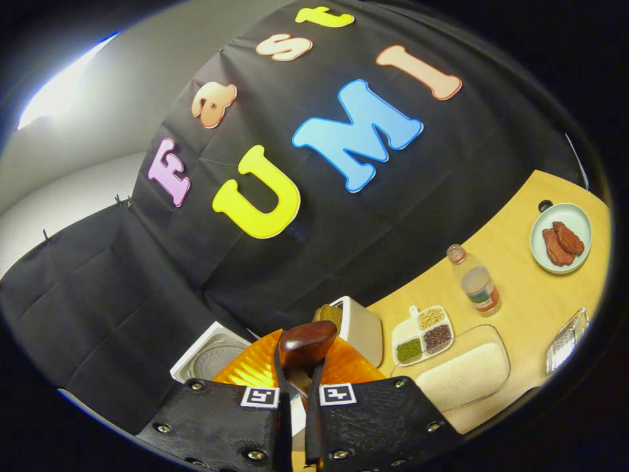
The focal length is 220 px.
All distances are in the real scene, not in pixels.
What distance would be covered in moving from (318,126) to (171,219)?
74.7 centimetres

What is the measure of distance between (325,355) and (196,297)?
89.6 centimetres

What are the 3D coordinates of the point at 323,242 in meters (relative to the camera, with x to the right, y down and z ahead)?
(0.029, 0.023, 0.691)

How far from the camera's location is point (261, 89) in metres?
0.576

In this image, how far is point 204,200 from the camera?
76.3 cm

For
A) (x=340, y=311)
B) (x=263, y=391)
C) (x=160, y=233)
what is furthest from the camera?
(x=160, y=233)

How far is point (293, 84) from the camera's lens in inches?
21.51

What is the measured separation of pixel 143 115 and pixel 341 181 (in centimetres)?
232.6

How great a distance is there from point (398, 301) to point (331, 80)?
0.834 metres

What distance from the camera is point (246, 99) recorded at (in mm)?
603

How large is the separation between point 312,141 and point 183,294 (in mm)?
869

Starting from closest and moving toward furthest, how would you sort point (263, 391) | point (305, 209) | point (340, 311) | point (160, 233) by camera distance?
point (263, 391) → point (340, 311) → point (305, 209) → point (160, 233)

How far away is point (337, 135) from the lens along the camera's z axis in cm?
57.2

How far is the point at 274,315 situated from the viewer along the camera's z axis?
0.823 m

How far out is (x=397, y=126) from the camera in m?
0.515

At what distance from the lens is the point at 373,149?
56.0cm

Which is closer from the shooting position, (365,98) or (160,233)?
(365,98)

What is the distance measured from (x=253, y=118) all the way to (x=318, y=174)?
13.44 inches

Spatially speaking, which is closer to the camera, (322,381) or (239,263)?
(322,381)

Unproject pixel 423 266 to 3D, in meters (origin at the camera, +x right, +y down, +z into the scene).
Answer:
(0.363, 0.111, 0.627)

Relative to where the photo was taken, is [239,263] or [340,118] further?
[239,263]

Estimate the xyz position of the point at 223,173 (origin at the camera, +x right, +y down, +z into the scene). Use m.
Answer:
(-0.336, -0.270, 0.711)

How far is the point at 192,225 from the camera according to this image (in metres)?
0.791
